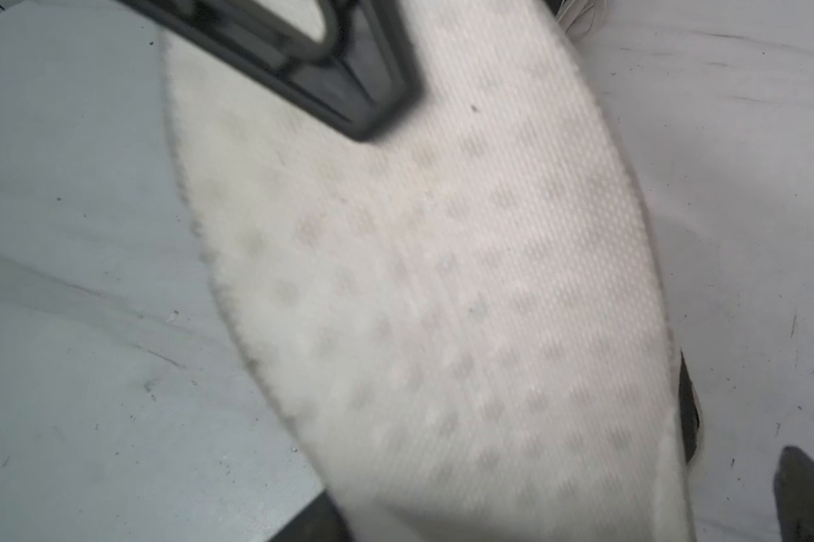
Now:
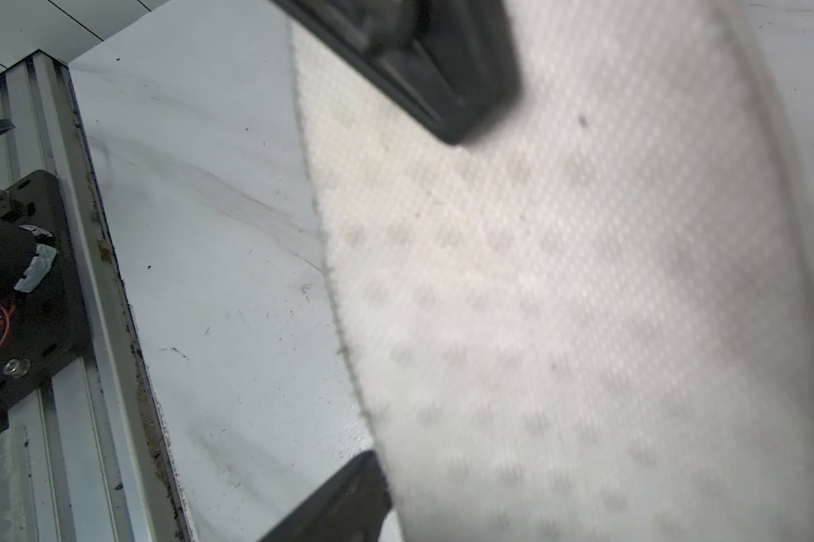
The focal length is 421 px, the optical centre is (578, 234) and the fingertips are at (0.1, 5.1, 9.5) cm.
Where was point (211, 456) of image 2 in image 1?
out of view
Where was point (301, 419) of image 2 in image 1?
out of view
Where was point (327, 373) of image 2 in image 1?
[184, 484]
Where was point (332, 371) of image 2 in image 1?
[191, 479]
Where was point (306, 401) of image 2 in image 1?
[157, 523]
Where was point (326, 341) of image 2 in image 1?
[182, 444]
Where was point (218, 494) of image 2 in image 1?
out of view
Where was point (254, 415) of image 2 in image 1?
out of view
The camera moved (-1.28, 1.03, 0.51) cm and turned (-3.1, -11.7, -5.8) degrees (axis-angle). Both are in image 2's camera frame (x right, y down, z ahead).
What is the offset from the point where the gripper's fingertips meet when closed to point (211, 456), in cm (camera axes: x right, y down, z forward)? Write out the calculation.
Match in image 1: out of view, so can't triangulate
Depth by eye ≈ 24.2 cm
Right of the camera ≈ -21.2 cm
Down from the camera ≈ 12.0 cm
From the fingertips = (right, down, depth) - fingertips = (-21.2, 12.0, 24.2) - (0.1, 5.1, 9.5) = (-21.3, 6.9, 14.7) cm
Between the fingers? no
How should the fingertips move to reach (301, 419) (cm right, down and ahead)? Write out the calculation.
Match in image 1: out of view, so can't triangulate
Depth by eye ≈ 24.5 cm
Right of the camera ≈ -16.1 cm
Down from the camera ≈ 10.1 cm
From the fingertips = (right, down, depth) - fingertips = (-16.1, 10.1, 24.5) - (0.1, 5.1, 9.5) = (-16.2, 5.0, 15.0) cm
Between the fingers? no
